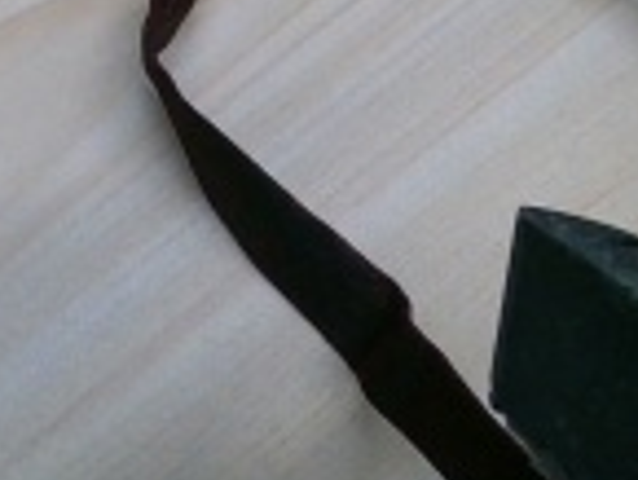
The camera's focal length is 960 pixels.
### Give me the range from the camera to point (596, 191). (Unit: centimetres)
17.3 cm

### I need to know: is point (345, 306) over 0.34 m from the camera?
no

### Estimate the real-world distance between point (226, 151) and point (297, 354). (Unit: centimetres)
3.6 cm

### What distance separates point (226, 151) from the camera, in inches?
6.4 in

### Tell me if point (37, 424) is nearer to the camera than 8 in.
yes

